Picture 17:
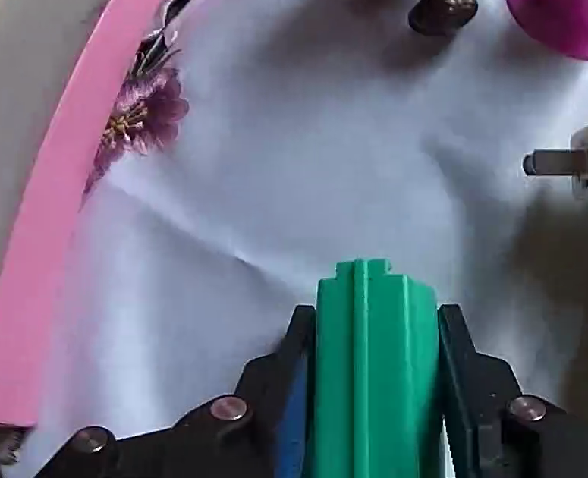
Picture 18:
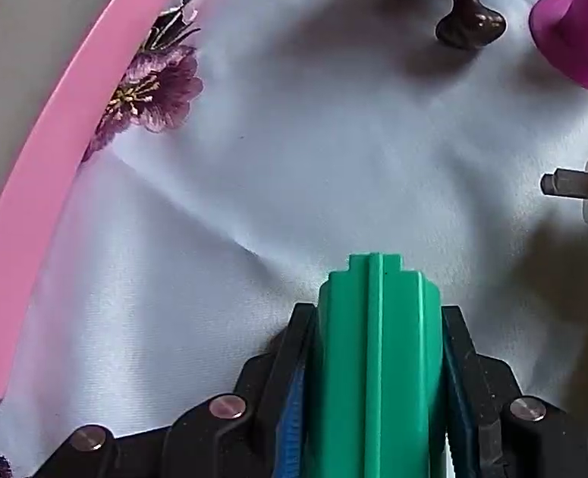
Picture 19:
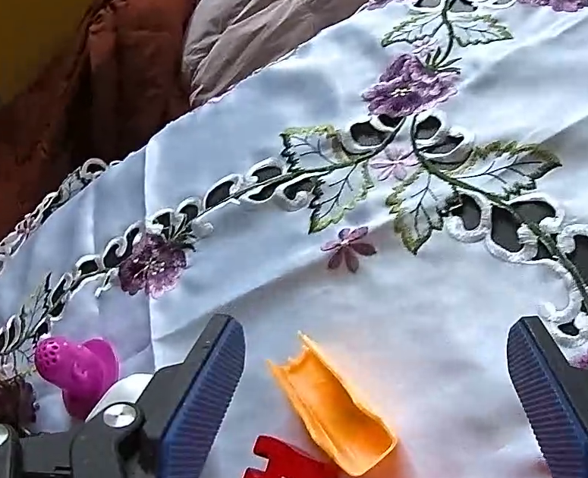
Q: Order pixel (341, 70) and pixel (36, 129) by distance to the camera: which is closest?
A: Pixel (341, 70)
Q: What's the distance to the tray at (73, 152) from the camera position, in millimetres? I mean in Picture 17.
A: 155 mm
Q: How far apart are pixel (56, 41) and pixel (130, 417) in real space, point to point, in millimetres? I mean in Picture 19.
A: 895 mm
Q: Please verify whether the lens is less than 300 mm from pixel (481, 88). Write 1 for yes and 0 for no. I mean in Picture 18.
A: 1
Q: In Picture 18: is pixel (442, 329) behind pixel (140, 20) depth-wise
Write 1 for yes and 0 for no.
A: 0
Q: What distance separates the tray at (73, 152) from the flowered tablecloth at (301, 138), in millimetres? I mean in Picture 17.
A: 84 mm
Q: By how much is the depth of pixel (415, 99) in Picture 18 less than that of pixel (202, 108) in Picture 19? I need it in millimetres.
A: 246 mm
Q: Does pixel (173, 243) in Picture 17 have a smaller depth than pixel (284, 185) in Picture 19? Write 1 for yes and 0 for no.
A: 1
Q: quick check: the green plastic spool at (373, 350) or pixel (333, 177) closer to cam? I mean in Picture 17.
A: The green plastic spool at (373, 350)
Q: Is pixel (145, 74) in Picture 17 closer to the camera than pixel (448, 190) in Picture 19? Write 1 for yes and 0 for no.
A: 1
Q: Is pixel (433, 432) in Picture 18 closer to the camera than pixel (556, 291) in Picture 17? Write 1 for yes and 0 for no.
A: 1
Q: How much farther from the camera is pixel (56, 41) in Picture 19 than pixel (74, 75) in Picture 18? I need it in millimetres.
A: 618 mm
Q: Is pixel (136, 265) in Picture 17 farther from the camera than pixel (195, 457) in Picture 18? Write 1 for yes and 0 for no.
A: 1
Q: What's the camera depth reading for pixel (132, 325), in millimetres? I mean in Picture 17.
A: 145 mm
